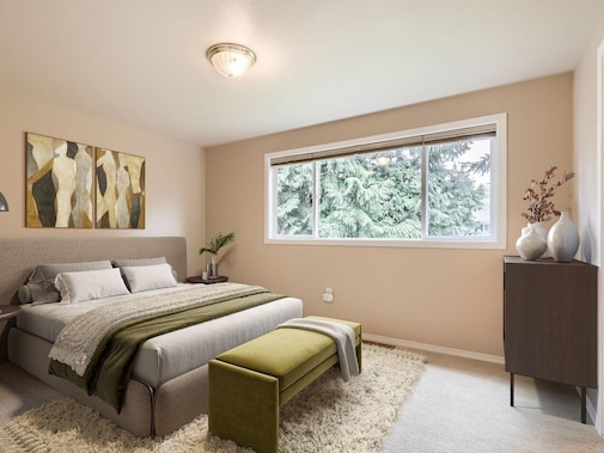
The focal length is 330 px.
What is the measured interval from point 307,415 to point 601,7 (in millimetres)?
3096

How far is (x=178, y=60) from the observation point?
255 centimetres

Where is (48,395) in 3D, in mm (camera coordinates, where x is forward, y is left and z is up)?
(2292, 1896, -1259)

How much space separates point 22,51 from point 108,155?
1.54 m

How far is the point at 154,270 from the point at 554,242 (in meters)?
3.62

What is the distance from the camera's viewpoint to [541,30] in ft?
7.78

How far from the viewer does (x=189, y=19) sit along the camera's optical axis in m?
2.07

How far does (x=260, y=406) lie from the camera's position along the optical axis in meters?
1.70

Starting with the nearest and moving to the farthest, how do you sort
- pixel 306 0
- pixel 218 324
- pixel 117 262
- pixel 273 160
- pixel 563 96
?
1. pixel 306 0
2. pixel 218 324
3. pixel 563 96
4. pixel 117 262
5. pixel 273 160

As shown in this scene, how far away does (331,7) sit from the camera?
2031mm

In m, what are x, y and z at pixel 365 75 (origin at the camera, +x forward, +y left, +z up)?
(2.91, -0.53, 1.29)

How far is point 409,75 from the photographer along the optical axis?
9.64ft

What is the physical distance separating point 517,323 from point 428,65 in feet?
6.76

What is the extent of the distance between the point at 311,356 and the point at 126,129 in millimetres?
3629

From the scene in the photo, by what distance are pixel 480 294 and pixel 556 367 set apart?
40.9 inches

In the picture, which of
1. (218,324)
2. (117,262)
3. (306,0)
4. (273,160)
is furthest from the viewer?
(273,160)

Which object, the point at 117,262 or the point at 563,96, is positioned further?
the point at 117,262

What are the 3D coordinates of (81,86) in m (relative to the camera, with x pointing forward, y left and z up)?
(2.94, 2.04, 1.29)

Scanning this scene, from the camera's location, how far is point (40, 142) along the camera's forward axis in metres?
3.19

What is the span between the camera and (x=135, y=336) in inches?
76.9

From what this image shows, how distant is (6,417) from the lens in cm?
198

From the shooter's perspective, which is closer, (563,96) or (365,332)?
(563,96)
